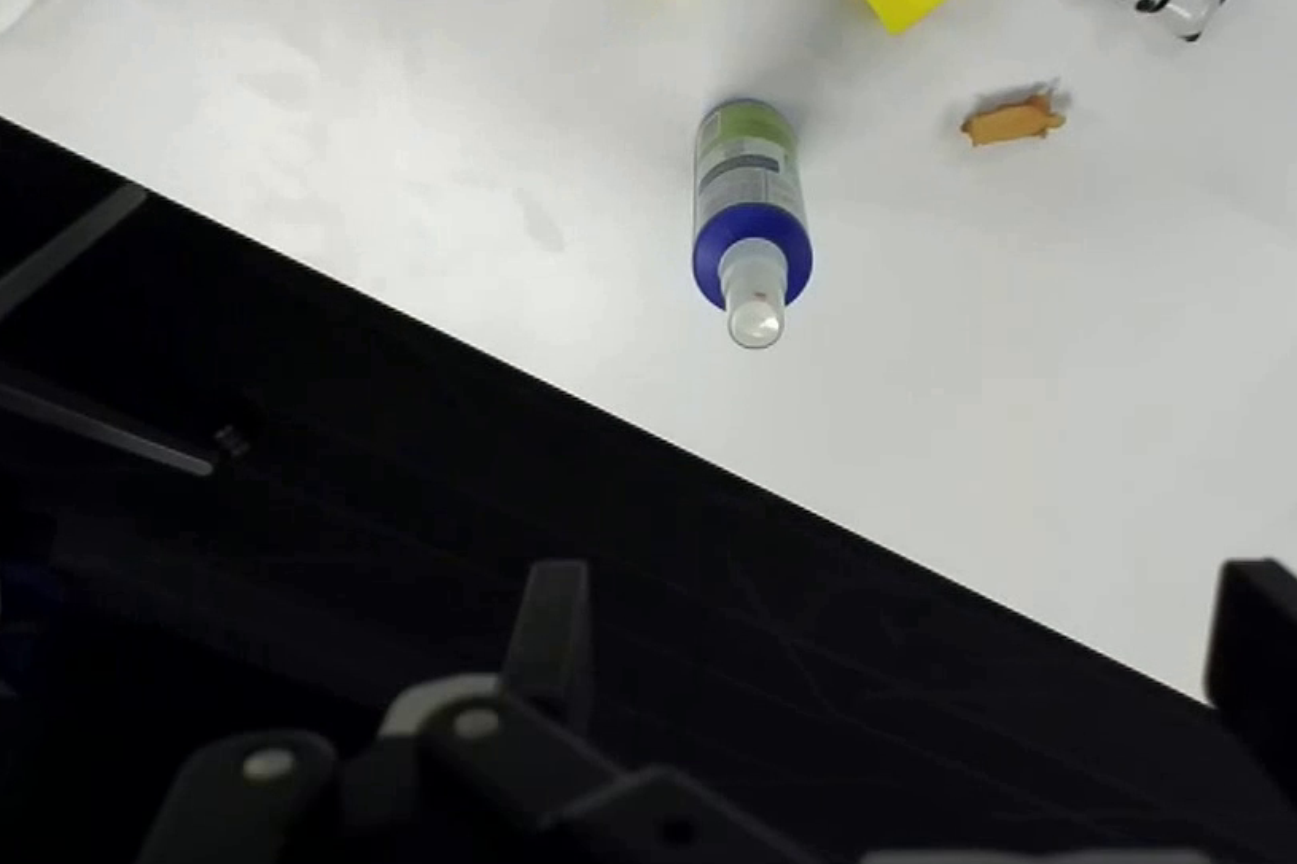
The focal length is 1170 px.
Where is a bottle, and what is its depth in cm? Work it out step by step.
Location: (750, 241)
Edge pixels: (694, 224), (804, 224)
Size in the image = 804 - 694 = 110 px
Physical size: about 4.4 cm
Distance from the camera = focal length * physical size / size in the image = 1170 * 4.4 / 110 = 46.8 cm
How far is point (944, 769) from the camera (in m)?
1.95
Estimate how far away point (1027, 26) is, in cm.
56.0
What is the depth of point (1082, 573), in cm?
75.9
